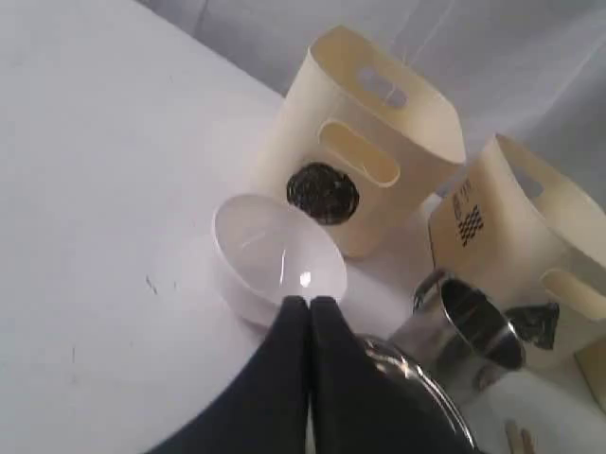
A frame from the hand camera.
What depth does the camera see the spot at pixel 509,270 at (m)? about 0.444 meters
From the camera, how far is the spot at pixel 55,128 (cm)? about 38.1 centimeters
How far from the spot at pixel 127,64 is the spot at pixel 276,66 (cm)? about 27.9 centimeters
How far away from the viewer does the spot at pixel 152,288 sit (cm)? about 31.8 centimeters
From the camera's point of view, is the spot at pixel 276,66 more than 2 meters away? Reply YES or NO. NO
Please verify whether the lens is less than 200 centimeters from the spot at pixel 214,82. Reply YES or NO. YES
